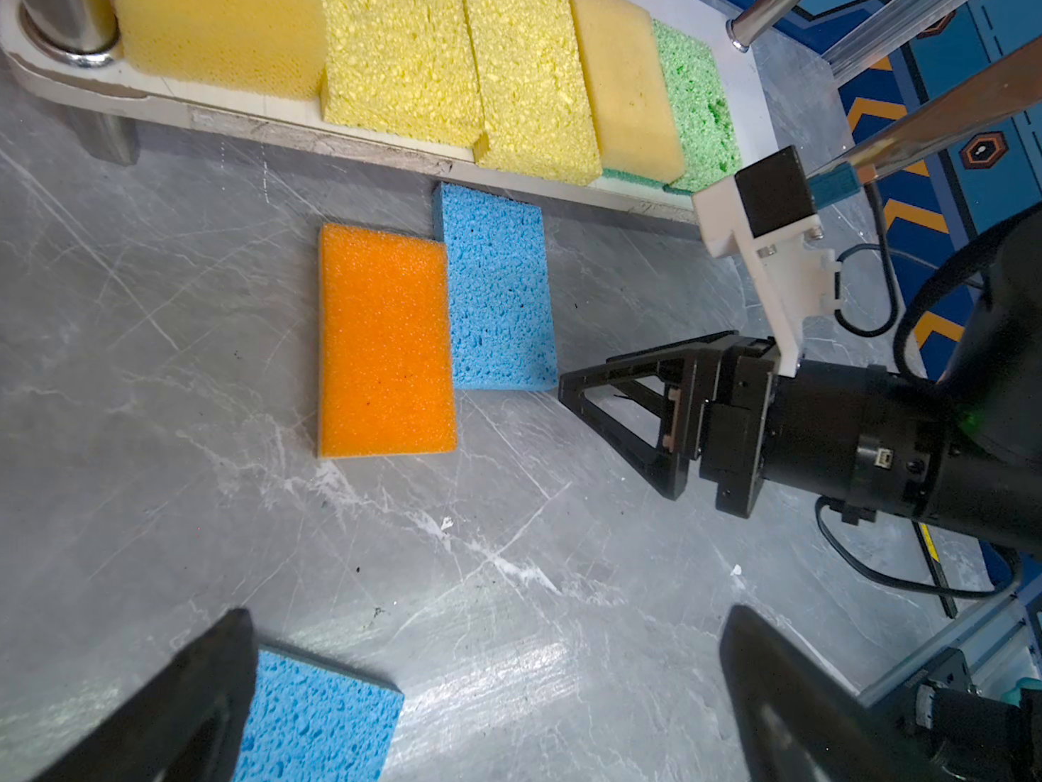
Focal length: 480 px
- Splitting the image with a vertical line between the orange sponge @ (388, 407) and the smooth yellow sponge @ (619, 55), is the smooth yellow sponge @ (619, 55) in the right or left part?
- right
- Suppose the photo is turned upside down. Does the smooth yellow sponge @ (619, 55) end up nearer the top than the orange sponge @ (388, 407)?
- no
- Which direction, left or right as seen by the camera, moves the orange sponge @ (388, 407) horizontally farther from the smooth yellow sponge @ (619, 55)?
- left
